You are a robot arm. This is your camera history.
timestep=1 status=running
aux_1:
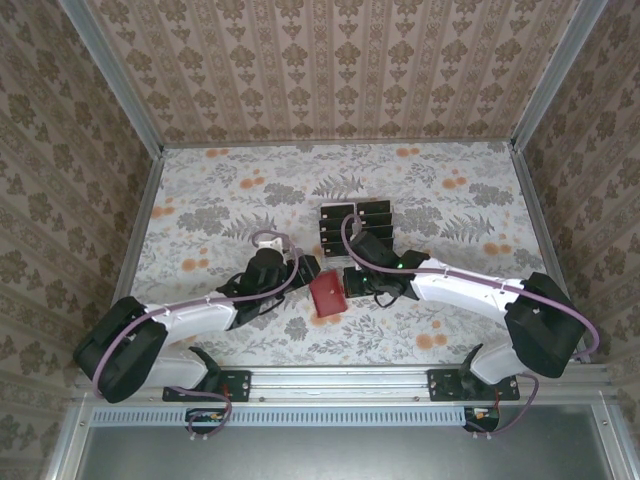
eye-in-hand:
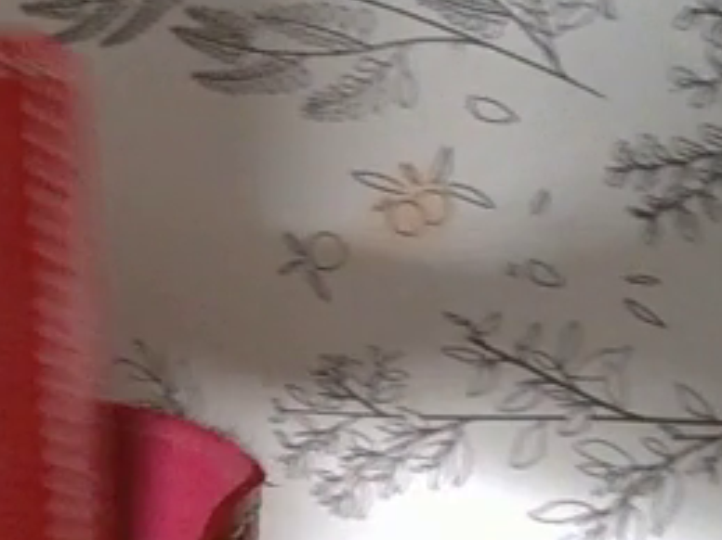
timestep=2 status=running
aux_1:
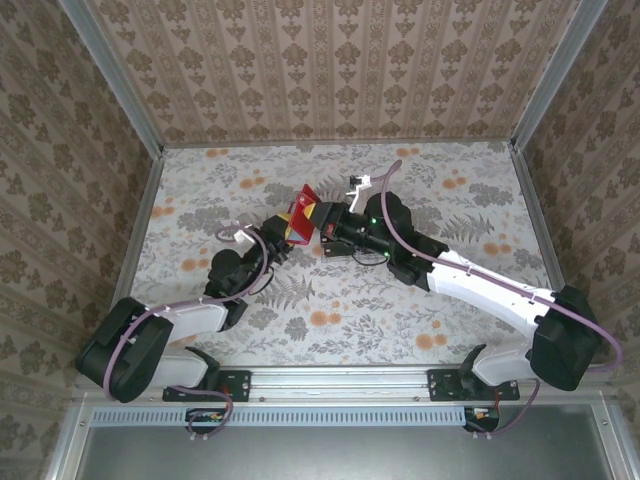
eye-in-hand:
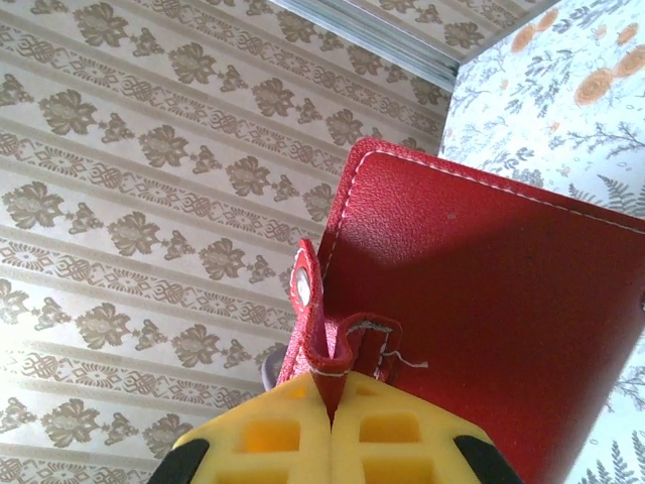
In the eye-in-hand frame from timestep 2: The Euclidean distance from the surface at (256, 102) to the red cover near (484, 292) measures 62 cm.
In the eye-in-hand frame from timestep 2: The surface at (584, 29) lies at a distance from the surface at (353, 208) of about 52 cm.
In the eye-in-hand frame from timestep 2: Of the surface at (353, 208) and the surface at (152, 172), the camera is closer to the surface at (353, 208).
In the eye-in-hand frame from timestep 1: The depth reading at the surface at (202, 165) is 16 cm.
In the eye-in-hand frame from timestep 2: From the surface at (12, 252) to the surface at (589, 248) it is 66 cm.
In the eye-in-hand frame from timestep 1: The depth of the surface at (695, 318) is 15 cm.
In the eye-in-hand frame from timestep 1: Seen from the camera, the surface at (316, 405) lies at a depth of 16 cm.
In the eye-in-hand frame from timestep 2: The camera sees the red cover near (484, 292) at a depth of 10 cm.
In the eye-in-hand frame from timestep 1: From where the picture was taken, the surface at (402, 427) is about 16 cm away.
